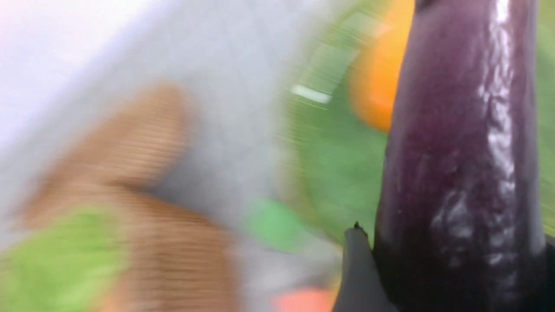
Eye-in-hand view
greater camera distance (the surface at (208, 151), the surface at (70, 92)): The surface at (70, 92).
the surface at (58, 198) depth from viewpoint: 20.5 inches.
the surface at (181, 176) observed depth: 19.2 inches.
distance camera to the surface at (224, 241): 15.5 inches.
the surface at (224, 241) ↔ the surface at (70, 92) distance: 18.9 inches.
